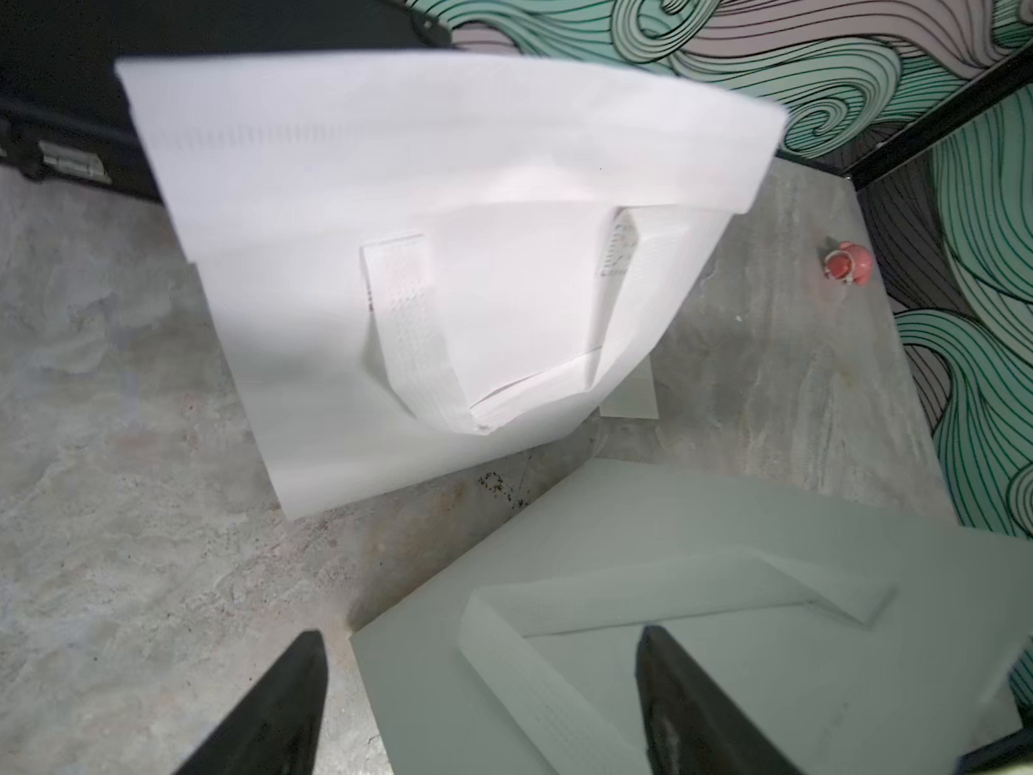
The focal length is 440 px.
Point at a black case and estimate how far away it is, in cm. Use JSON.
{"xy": [18, 66], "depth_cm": 25.9}
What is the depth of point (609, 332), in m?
0.22
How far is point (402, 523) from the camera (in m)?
0.32
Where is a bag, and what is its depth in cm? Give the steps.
Location: (448, 224)
Endpoints: (205, 291), (785, 113)
Apparent size = √((785 - 205)² + (291 - 113)²) = 607 px
Real size ≈ 22.3 cm
Distance from the camera = focal length × real size / apparent size = 440 × 22.3 / 607 = 16.2 cm
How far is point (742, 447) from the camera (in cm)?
45.8
